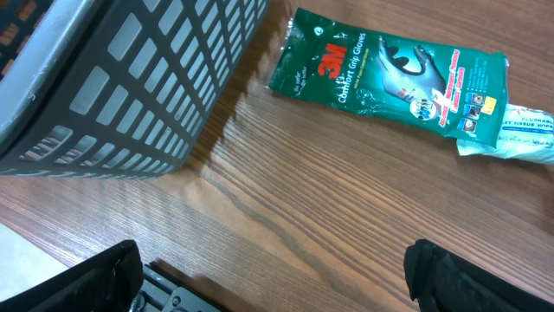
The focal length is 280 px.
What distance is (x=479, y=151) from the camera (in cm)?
34.7

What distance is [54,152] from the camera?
15.5 centimetres

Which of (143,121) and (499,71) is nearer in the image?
(143,121)

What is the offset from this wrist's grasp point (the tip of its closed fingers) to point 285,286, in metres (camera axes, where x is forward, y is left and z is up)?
(0.254, -0.011, -0.128)

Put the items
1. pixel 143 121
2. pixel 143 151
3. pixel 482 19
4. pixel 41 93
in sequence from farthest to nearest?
pixel 482 19
pixel 143 151
pixel 143 121
pixel 41 93

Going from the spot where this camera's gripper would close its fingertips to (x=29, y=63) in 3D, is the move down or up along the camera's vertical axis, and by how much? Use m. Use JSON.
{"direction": "up", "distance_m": 0.072}

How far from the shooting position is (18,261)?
0.37 meters

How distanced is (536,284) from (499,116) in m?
0.21

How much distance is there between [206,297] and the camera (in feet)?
1.06

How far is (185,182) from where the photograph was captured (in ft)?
1.25

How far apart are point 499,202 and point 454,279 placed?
1.232ft

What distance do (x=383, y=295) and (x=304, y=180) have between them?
0.561 feet

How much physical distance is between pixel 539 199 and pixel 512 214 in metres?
0.04

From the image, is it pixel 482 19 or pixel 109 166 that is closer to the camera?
pixel 109 166

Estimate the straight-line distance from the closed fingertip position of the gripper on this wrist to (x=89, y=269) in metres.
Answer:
0.05

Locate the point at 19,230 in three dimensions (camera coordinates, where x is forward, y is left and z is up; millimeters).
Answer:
(376, 348, -100)

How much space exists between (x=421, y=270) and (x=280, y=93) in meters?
0.33

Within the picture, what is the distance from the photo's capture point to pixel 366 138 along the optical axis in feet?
1.26

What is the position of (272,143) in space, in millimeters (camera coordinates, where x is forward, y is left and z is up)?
(388, 7, 18)

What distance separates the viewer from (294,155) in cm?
38.3

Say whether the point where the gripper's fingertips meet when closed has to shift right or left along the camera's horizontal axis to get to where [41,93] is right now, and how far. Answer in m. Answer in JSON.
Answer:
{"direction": "left", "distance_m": 0.099}

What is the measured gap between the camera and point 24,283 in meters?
0.36

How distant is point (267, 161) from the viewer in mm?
383

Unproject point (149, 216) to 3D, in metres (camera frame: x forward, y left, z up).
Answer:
(0.373, 0.171, -0.079)

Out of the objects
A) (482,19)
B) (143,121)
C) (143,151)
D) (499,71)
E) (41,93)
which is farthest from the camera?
(482,19)

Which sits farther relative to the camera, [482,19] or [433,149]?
[482,19]

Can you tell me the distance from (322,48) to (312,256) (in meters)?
0.28
